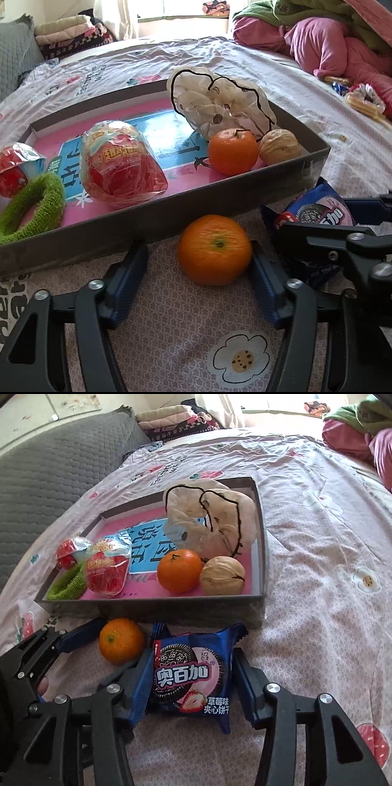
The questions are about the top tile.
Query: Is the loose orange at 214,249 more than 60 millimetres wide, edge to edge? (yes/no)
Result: no
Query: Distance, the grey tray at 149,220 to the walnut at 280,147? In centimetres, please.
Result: about 10.3 centimetres
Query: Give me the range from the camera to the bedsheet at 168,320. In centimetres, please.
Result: about 9.0 centimetres
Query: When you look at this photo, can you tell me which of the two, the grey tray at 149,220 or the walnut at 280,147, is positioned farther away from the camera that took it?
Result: the walnut
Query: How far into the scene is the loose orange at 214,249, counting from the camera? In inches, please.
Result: about 3.6 inches
